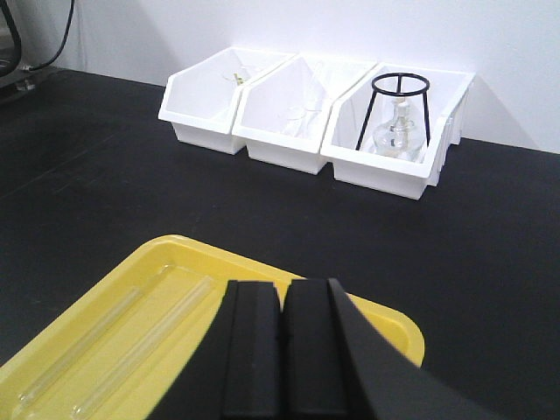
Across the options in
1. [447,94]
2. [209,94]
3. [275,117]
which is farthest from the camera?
[209,94]

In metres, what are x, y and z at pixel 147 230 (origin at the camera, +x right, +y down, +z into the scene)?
(-0.178, 0.049, 0.588)

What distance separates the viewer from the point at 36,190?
69.5 cm

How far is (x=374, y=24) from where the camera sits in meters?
0.714

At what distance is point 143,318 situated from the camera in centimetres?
46.3

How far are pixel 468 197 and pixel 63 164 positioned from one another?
2.152 feet

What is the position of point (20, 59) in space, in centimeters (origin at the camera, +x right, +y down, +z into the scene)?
(-60.9, -32.2, 103.2)

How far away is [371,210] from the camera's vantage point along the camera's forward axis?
0.588 metres

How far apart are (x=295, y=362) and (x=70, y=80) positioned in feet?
3.986

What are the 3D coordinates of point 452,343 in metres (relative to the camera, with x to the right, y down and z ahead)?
(0.165, 0.141, 0.411)

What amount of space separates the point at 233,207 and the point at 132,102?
0.494m

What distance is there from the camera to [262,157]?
71.0 centimetres

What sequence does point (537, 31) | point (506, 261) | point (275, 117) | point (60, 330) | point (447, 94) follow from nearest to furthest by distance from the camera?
point (60, 330) < point (506, 261) < point (537, 31) < point (447, 94) < point (275, 117)

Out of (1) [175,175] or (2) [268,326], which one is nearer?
(2) [268,326]

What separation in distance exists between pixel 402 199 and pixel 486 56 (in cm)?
26.1

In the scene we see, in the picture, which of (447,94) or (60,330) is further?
(447,94)

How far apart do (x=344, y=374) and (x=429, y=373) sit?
1.149 feet

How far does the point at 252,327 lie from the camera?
9.6cm

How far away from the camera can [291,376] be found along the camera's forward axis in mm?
83

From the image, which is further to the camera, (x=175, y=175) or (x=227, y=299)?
(x=175, y=175)

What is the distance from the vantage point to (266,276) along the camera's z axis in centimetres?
46.3

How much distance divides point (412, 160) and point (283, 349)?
1.959 feet

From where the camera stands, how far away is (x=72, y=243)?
57.7 centimetres
